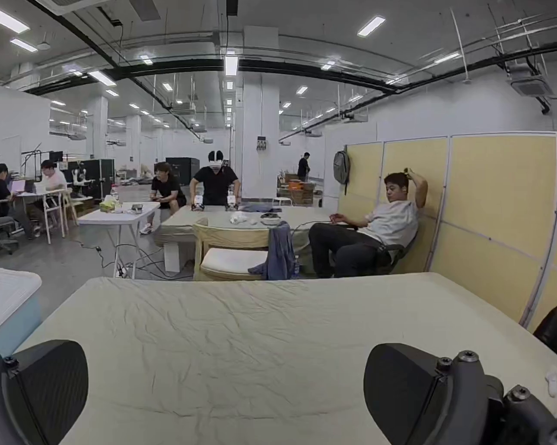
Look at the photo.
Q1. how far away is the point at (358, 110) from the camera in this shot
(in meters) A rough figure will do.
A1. 9.05

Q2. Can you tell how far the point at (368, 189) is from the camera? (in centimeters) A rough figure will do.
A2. 286

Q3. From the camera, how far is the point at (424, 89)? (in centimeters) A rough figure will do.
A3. 609

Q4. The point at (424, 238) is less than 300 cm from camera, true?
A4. yes

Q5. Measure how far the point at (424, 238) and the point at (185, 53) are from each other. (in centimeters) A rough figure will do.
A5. 674

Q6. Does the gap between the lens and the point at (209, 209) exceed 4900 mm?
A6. no

